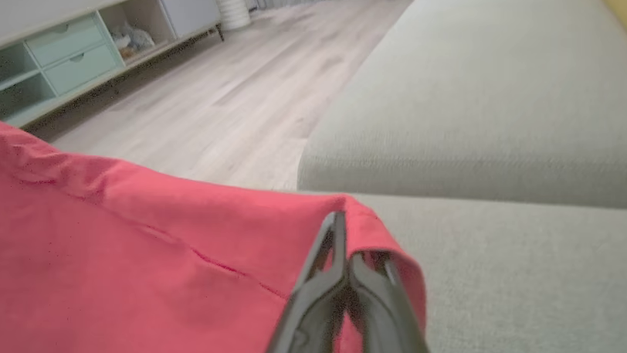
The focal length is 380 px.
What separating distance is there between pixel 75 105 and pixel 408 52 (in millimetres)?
2444

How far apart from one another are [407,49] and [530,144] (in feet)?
1.387

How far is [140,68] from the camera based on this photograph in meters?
2.977

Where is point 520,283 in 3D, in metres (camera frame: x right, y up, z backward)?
(0.152, -0.078, -0.264)

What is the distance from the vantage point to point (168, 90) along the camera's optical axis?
229.9 centimetres

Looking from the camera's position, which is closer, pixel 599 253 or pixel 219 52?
pixel 599 253

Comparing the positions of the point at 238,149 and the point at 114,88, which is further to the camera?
the point at 114,88

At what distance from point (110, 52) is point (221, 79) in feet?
2.126

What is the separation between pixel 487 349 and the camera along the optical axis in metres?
0.228

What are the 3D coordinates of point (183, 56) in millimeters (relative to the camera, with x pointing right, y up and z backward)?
(-976, 907, -2992)

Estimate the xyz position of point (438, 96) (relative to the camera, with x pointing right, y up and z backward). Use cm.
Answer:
(19.7, 12.7, -59.2)

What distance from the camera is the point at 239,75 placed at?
2.234 m

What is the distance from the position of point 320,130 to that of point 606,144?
40.4 centimetres

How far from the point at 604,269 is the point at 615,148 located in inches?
9.44

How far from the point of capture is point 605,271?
0.257 m

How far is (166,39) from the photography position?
8.851 feet

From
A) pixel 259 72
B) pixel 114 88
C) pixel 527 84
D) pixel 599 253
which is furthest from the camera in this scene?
pixel 114 88

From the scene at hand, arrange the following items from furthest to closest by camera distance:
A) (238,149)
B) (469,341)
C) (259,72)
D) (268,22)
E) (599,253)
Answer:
(268,22)
(259,72)
(238,149)
(599,253)
(469,341)

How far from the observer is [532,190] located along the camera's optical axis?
1.478ft

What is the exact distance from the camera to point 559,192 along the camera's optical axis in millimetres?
438

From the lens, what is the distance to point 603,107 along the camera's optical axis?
471 millimetres

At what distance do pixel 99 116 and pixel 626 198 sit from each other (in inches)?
95.16

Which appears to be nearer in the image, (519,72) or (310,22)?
(519,72)
